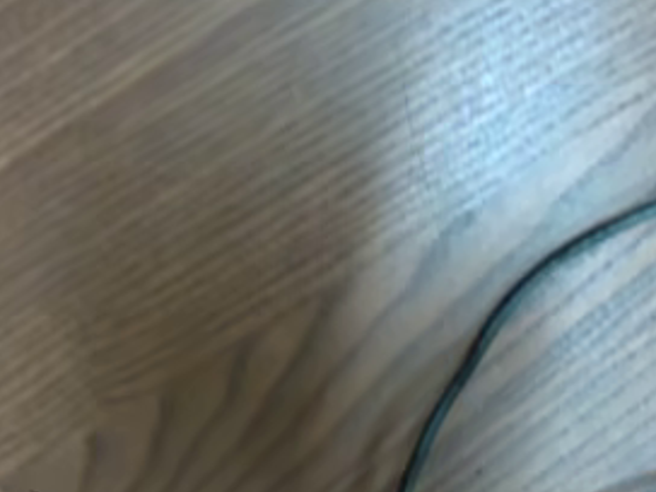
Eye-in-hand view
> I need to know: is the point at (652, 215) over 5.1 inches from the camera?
Yes.
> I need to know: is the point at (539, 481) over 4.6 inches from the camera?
Yes.
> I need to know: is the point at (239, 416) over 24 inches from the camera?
No.
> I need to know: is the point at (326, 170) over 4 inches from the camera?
Yes.
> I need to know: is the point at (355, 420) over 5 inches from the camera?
Yes.
